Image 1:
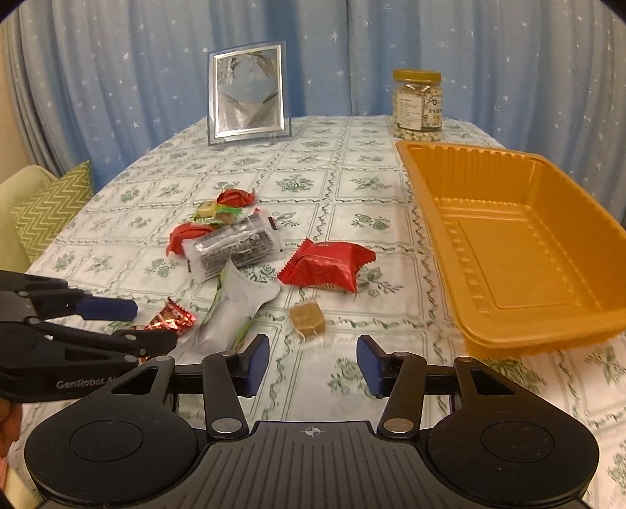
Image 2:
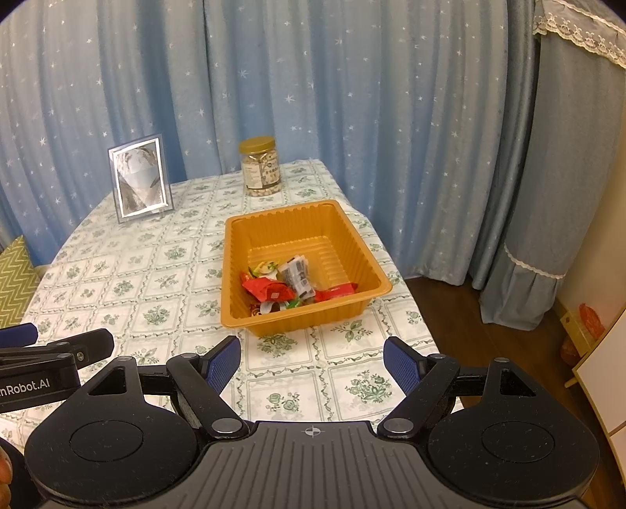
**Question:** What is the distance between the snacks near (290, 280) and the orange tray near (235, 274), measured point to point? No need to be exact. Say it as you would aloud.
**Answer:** three inches

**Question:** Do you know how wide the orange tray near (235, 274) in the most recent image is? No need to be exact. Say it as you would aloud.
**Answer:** eight inches

